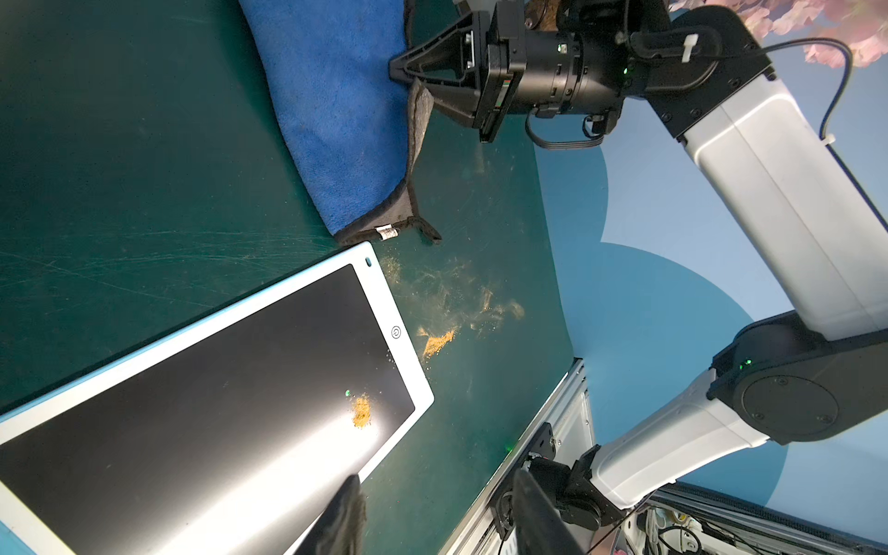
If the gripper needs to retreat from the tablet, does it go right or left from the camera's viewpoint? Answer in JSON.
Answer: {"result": "right"}
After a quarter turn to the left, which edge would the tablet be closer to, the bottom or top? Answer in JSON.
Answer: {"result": "bottom"}
